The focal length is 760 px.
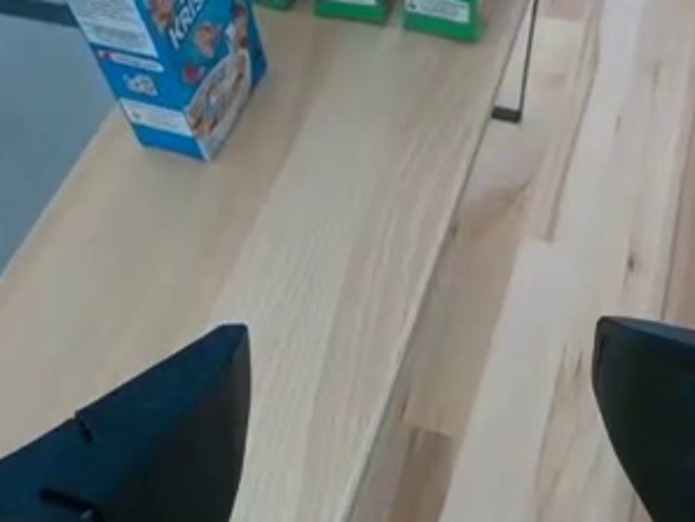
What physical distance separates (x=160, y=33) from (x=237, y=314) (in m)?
0.12

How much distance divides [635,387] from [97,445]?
0.203ft

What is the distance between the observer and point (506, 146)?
0.56 meters

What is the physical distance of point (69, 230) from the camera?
1.216 feet

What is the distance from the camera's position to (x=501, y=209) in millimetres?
531

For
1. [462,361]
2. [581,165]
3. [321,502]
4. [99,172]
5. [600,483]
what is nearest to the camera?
[321,502]

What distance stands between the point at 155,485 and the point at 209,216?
30.5 cm

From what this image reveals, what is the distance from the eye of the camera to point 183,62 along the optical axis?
1.099ft

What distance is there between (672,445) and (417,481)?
37.4 cm

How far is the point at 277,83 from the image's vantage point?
16.16 inches

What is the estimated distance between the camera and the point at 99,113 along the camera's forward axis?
68.31 inches

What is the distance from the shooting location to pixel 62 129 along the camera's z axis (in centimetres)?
172.4

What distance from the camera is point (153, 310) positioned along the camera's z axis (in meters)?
0.34

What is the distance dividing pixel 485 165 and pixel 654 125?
13.0 cm

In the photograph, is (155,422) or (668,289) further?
(668,289)

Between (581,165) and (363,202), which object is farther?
(581,165)

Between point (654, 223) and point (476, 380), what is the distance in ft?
0.55

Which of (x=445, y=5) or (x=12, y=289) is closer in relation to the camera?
(x=12, y=289)

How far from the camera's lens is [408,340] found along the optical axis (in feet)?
1.08

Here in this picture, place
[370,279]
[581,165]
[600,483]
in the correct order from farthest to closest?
1. [581,165]
2. [600,483]
3. [370,279]

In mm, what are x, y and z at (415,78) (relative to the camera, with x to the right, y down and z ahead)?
(36, -98, 403)

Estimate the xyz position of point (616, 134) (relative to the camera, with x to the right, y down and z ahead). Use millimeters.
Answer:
(199, -94, 555)

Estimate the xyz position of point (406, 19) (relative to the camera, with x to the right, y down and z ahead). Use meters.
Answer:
(0.032, -0.133, 0.413)
